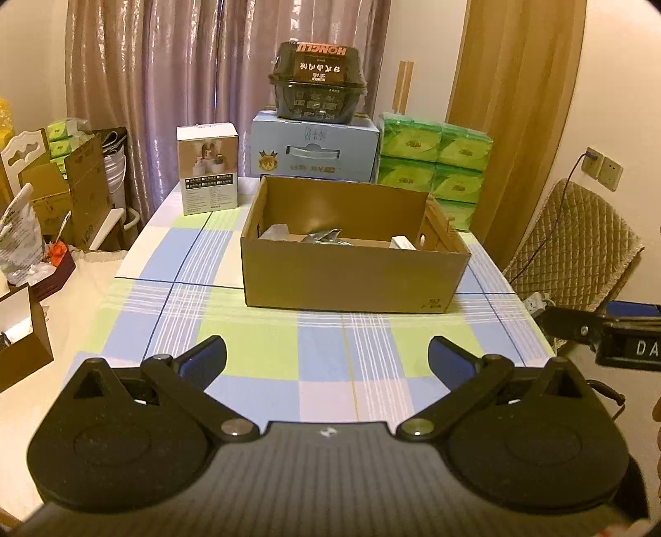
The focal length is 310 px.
Input: How far does the camera sit from pixel [193, 250]? Report lengths in centimetres. Digits only.
Output: 56.3
Input: Can you see the blue box? Write 1 for yes and 0 for no.
Output: 1
Input: When you look at this photo, can you tell me which of the two, pixel [112, 49] or pixel [144, 271], is positioned farther away from the camera that took it?
Output: pixel [112, 49]
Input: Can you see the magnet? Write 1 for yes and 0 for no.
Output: 0
Input: Could you work out the distance between pixel [189, 112] and the white box @ [208, 168]? Report lengths in centimetres. Digits only.
Output: 107.2
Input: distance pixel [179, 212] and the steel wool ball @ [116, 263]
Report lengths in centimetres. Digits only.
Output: no steel wool ball in view
Input: Is the black tub or pixel [230, 86] the nearer one?
Output: black tub
